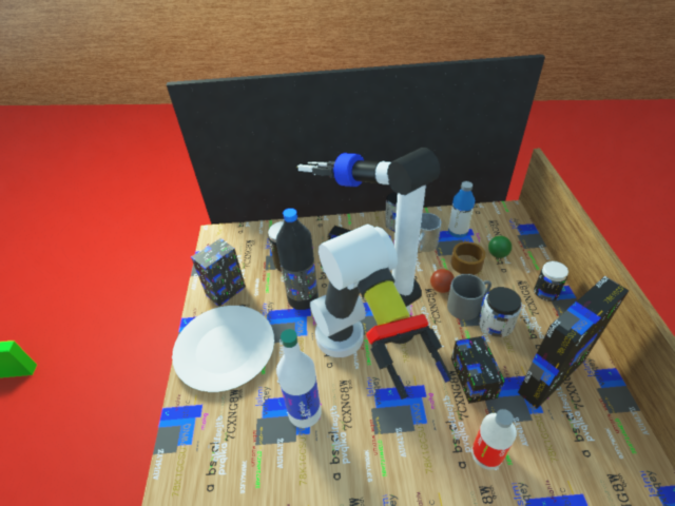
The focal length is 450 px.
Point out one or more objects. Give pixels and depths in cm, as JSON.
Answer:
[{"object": "bottle", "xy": [462, 211], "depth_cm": 134.3}, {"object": "ball", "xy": [442, 280], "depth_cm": 122.0}, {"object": "plate", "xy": [223, 348], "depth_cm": 116.4}, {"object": "mug", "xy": [467, 290], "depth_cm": 123.4}]

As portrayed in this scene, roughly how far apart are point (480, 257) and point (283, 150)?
70.9 centimetres

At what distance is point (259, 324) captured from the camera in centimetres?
120.2

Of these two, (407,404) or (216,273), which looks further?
(216,273)

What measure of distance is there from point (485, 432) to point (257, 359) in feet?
1.81

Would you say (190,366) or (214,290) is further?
(214,290)

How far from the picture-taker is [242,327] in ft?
3.96

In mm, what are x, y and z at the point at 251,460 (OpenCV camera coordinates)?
(-183, 441, 967)

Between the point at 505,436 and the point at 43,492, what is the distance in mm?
1777

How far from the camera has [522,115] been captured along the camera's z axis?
1459 millimetres

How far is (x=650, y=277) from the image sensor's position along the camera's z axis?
7.666 ft

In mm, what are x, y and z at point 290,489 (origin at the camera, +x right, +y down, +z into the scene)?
(-95, 481, 922)

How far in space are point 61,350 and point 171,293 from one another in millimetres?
559

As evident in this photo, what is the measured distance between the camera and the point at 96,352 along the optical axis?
7.106 ft

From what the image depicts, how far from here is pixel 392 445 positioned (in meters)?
0.98

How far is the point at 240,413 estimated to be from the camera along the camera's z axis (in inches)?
41.02

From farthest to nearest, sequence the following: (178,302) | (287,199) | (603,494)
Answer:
(178,302), (287,199), (603,494)

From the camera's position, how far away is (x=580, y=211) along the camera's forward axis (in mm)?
1192
